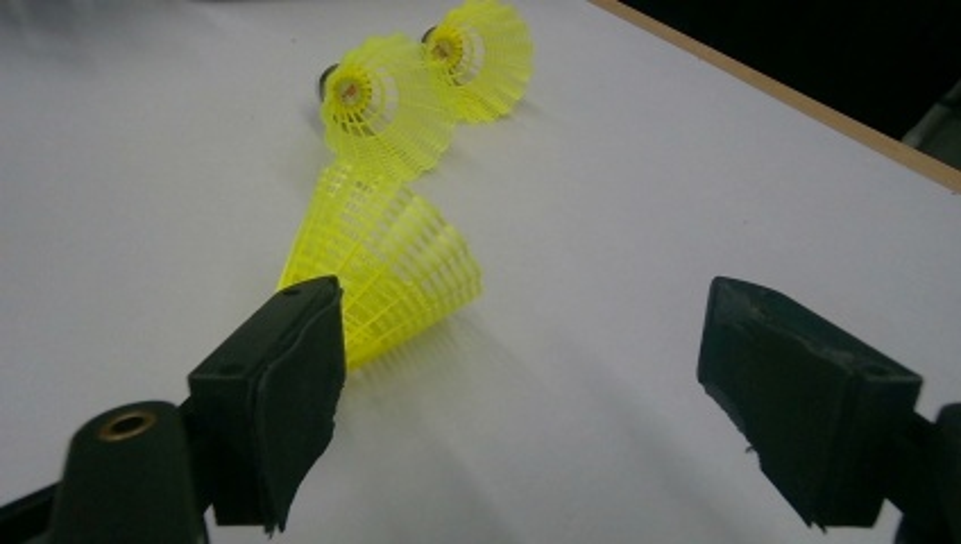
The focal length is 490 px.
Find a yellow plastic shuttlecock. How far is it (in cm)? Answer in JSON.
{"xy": [379, 239], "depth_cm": 13.6}
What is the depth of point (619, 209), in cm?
24.7
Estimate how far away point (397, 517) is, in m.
0.134
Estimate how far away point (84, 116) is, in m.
0.233
